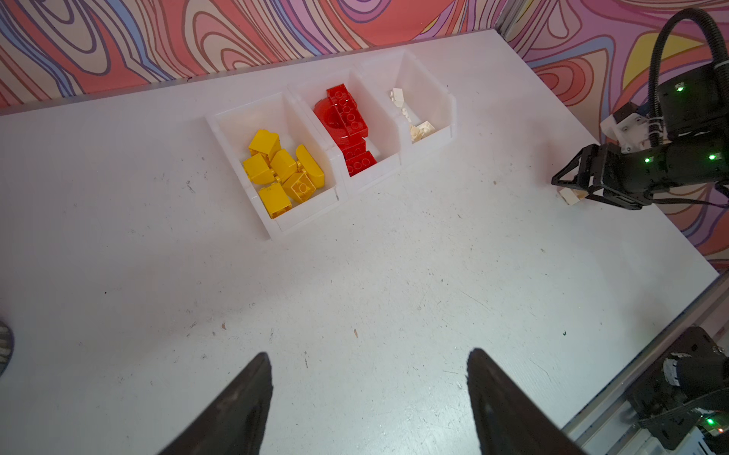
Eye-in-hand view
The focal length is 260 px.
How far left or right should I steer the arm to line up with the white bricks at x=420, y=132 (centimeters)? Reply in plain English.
Measured sideways from the fingers, the position of the white bricks at x=420, y=132 is 10.4 cm right.
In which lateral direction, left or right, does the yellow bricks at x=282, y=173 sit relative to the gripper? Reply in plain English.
To bring the tool in line with the yellow bricks at x=282, y=173, nudge it left.
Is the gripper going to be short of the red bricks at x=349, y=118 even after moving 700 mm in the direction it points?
no
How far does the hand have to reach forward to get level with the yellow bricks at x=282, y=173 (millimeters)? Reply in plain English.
Ignoring sideways offset, the yellow bricks at x=282, y=173 is ahead of the fingertips along the gripper's axis by 318 mm.
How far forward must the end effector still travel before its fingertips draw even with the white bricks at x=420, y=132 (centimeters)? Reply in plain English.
Moving straight along its axis, the tool tip reaches the level of the white bricks at x=420, y=132 after 42.9 cm.
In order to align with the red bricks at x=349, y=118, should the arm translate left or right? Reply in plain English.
Aligning the TCP with the red bricks at x=349, y=118 requires a shift to the left.
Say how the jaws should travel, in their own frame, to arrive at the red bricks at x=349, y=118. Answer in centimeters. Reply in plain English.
In the gripper's own frame, the offset from the fingertips to the red bricks at x=349, y=118 is 2.2 cm left, 4.5 cm up and 37.8 cm forward.
